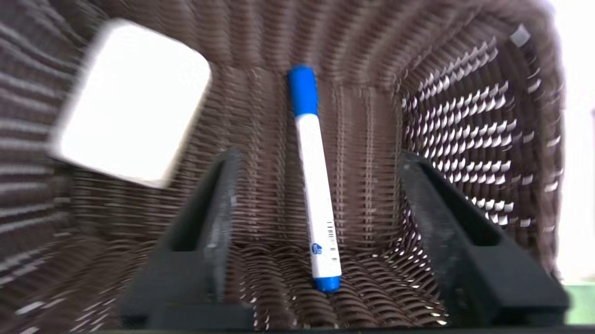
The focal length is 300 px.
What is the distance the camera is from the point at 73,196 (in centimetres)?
19.8

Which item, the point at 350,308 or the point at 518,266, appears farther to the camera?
the point at 350,308

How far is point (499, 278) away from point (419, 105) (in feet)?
0.618

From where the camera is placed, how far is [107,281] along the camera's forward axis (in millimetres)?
157

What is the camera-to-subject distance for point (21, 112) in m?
0.152

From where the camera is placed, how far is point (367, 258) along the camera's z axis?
23.0 centimetres

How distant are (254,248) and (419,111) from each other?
166 mm

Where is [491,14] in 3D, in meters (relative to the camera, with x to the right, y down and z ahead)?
(0.110, -0.088, 0.168)

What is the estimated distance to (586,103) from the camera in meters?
0.291

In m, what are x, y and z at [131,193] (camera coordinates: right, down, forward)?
(-0.114, 0.017, 0.205)

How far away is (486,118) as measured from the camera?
7.35 inches

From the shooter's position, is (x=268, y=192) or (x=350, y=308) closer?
(x=350, y=308)

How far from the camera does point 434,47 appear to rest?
0.656ft

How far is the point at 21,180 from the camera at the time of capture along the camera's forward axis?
157mm

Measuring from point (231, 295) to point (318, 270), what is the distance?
51 mm

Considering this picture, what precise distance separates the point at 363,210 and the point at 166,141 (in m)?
0.153

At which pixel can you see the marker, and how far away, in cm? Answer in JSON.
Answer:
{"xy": [314, 185], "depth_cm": 19.4}

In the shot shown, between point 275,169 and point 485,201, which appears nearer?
point 485,201
